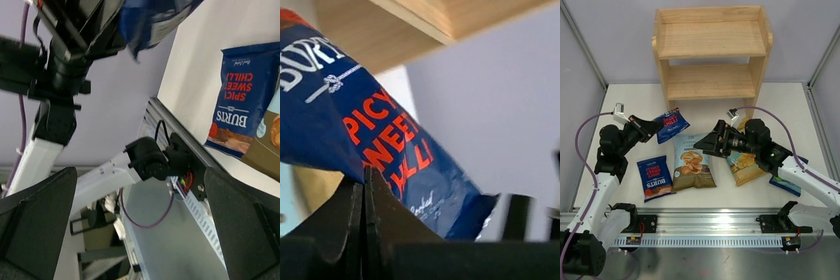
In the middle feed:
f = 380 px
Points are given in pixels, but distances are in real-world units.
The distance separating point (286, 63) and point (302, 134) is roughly 39 millimeters.
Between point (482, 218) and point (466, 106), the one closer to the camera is point (482, 218).
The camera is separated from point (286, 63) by 147 millimeters.
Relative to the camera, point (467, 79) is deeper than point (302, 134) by 813 millimeters.
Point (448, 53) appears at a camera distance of 957 millimeters.
